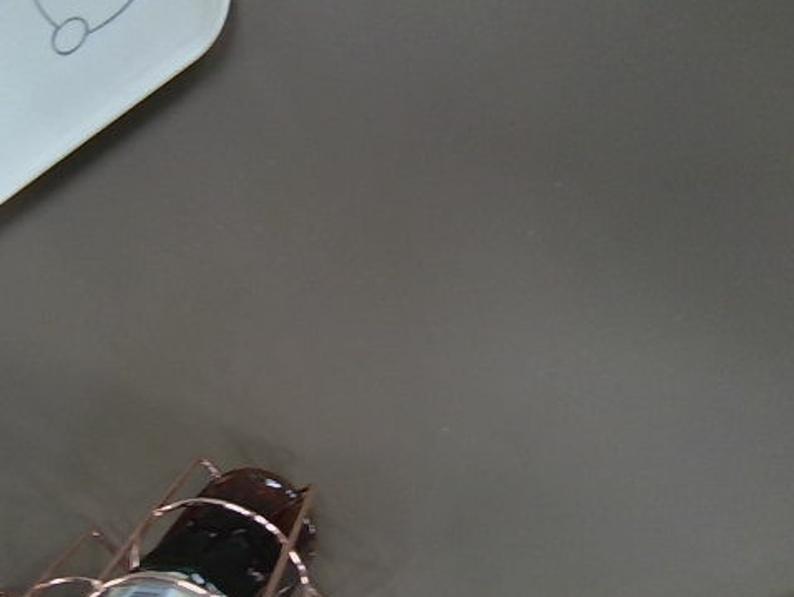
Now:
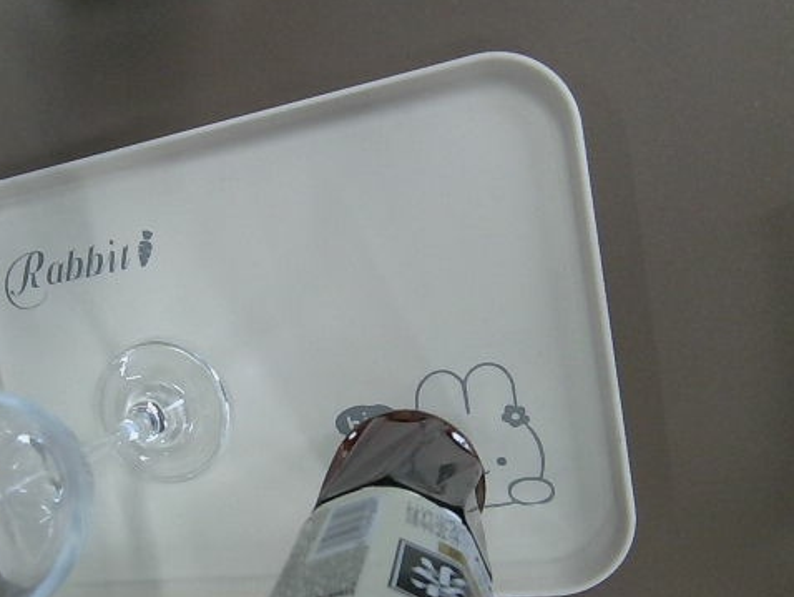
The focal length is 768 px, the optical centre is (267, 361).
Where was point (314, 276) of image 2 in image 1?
out of view
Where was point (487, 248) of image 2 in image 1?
out of view
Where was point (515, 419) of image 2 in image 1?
out of view
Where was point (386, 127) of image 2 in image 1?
out of view
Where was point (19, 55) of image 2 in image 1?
out of view
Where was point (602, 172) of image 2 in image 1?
out of view
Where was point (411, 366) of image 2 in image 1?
out of view
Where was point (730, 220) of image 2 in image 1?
out of view
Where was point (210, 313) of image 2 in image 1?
out of view
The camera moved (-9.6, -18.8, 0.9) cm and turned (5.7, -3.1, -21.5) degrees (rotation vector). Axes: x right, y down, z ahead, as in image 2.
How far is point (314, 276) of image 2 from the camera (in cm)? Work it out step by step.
Same point in image 1: out of view, so can't triangulate
Depth by eye ~ 34.8 cm
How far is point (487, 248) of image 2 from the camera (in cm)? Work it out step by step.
Same point in image 1: out of view, so can't triangulate
Depth by eye ~ 32.3 cm
